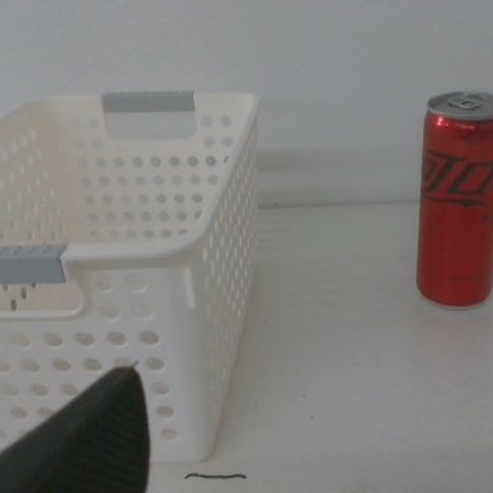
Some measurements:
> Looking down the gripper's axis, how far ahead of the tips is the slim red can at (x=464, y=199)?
29.2 cm
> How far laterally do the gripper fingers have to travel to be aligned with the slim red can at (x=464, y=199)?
9.4 cm right
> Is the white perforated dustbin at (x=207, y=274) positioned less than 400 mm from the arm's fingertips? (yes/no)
Yes
